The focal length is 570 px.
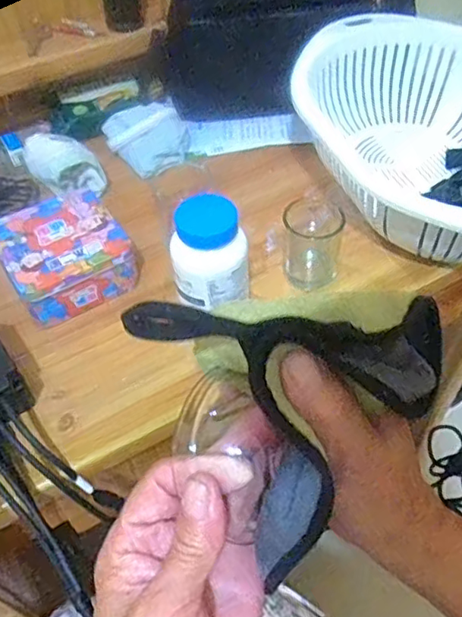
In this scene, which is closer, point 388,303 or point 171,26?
point 388,303

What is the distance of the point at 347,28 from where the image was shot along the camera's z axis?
592 millimetres

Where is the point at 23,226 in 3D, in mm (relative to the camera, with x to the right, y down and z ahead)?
(-181, -72, 501)

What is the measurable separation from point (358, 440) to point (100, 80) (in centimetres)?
58.3

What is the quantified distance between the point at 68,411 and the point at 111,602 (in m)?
0.22

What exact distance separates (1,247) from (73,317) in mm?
83

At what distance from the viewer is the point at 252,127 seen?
0.66 meters

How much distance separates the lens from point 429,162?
0.59 metres

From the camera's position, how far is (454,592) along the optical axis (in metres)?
0.28

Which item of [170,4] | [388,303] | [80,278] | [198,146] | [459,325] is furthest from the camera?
[459,325]

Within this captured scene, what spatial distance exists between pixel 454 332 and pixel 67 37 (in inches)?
24.21

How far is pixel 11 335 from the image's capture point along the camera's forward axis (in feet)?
1.62

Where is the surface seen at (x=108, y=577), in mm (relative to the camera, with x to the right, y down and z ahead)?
(-54, 118, 257)

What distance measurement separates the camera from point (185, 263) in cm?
44.3

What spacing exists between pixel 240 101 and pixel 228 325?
19.53 inches

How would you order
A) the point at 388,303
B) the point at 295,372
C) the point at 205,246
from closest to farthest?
1. the point at 295,372
2. the point at 388,303
3. the point at 205,246

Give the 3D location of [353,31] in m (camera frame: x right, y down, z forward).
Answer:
(0.131, -0.295, 0.593)

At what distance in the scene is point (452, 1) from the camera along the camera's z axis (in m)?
0.96

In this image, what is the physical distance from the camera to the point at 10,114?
2.172ft

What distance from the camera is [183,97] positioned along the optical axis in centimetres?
64.8

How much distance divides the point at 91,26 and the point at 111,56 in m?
0.05

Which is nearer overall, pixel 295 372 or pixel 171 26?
pixel 295 372
